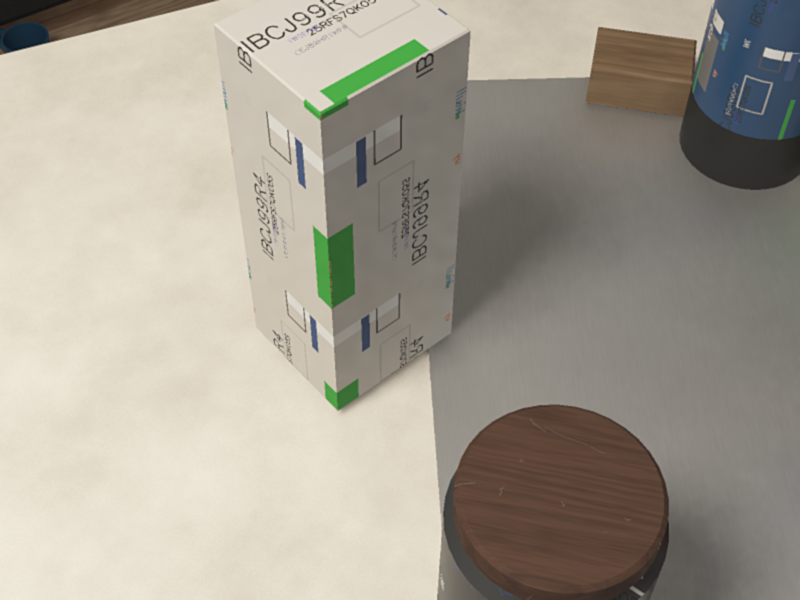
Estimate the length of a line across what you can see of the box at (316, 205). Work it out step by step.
Actual size ≈ 10.0 cm
Edge pixels: (239, 205), (458, 205)
Size in the image = 458 - 239 = 219 px
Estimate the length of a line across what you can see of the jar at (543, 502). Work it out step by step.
Actual size ≈ 8.0 cm
Edge pixels: (444, 502), (668, 502)
Size in the image = 668 - 444 = 224 px
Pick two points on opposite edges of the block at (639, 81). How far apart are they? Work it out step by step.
Actual size ≈ 4.8 cm
Edge pixels: (636, 109), (647, 33)
Size in the image = √((647 - 636)² + (109 - 33)²) = 77 px
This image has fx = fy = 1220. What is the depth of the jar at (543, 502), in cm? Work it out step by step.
Depth = focal length · actual size / size in the image = 1220 · 8.0 / 224 = 43.6 cm
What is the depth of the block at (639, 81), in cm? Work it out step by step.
Depth = focal length · actual size / size in the image = 1220 · 4.8 / 77 = 76.1 cm
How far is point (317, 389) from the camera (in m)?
0.609
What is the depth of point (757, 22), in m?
0.616
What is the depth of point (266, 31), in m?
0.476
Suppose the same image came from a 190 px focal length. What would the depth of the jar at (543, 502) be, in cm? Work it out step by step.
Depth = focal length · actual size / size in the image = 190 · 8.0 / 224 = 6.8 cm
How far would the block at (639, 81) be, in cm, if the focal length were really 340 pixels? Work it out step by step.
Depth = focal length · actual size / size in the image = 340 · 4.8 / 77 = 21.2 cm
